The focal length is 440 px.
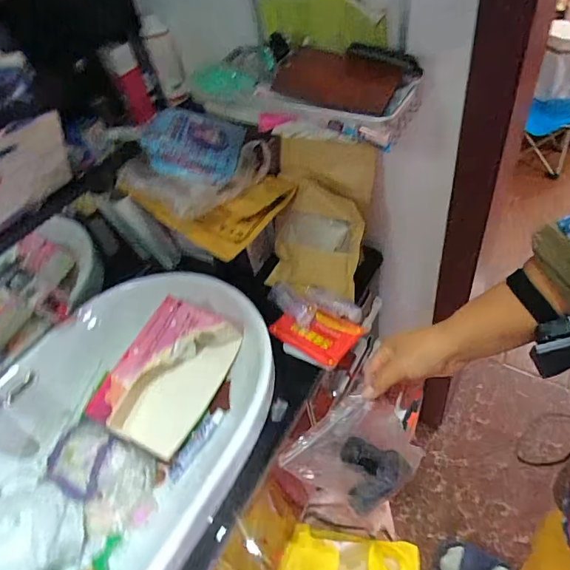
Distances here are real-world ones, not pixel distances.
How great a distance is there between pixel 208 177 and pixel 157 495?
50.5cm

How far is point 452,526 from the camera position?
4.112ft

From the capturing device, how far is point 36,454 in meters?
0.786

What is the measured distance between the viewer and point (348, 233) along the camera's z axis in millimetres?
804

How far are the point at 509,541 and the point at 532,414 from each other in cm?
37.9

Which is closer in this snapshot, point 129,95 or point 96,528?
point 96,528

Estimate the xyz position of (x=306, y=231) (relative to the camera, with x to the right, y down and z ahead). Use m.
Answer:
(0.042, -0.102, 0.822)

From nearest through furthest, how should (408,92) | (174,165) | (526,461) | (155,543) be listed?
(408,92)
(155,543)
(174,165)
(526,461)

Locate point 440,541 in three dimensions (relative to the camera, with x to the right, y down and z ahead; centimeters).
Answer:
(41.8, 67.3, 122.2)

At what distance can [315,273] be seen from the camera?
84.0 cm

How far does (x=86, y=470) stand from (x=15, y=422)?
15.6 cm

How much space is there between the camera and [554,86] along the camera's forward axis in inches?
78.31

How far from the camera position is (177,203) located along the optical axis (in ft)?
2.394

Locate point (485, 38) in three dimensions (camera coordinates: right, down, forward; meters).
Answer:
(0.261, -0.321, 0.533)

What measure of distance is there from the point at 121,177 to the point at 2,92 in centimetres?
23.7

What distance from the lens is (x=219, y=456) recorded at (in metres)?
0.695

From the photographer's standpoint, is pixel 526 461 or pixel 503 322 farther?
pixel 526 461

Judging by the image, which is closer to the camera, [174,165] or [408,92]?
[408,92]

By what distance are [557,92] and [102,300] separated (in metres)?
2.254

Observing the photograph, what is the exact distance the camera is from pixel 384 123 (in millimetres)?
544

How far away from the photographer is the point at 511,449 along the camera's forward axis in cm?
136.4

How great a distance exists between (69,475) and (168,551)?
214 millimetres

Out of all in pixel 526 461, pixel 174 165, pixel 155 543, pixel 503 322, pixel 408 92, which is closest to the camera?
pixel 503 322
